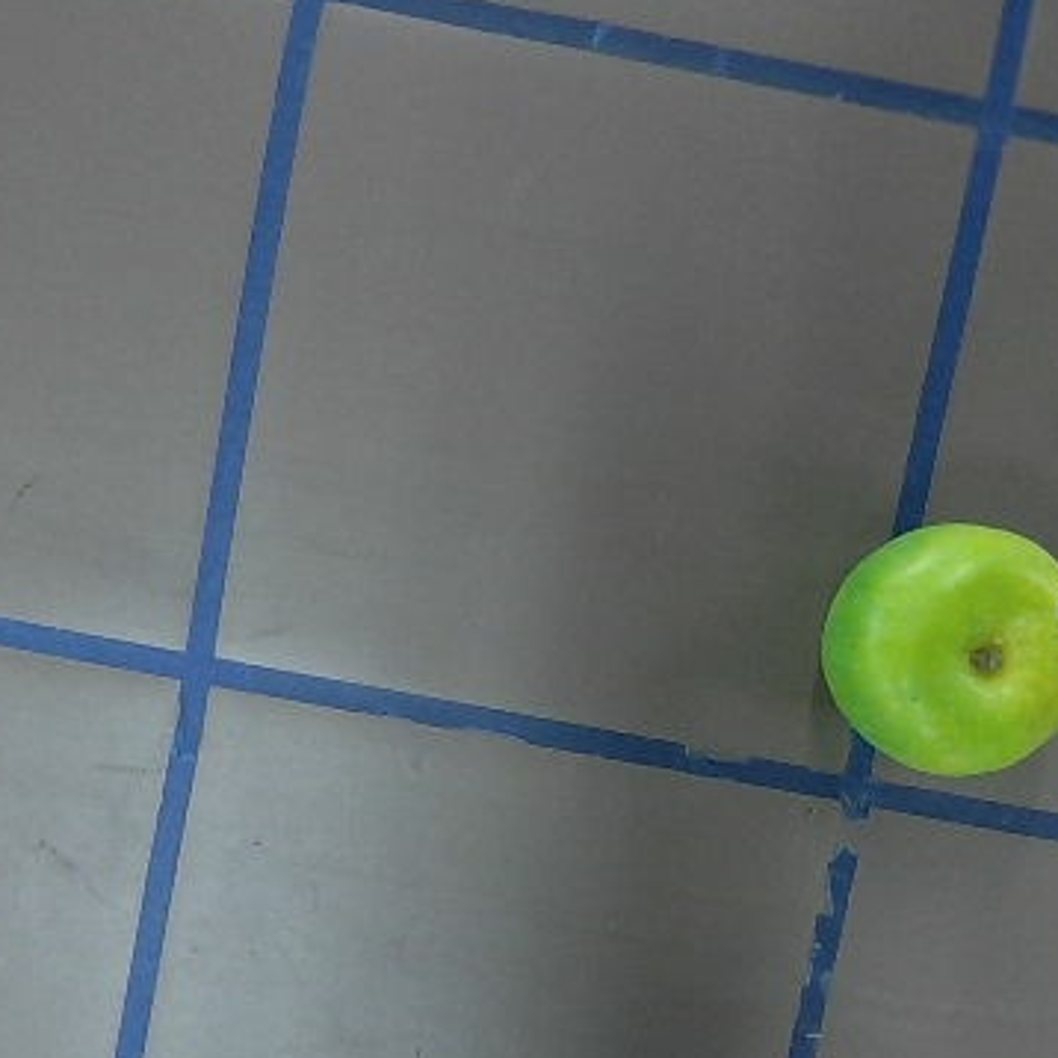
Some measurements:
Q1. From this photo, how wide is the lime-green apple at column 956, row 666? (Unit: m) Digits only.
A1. 0.078

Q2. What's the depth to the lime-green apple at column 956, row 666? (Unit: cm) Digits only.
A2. 42.1

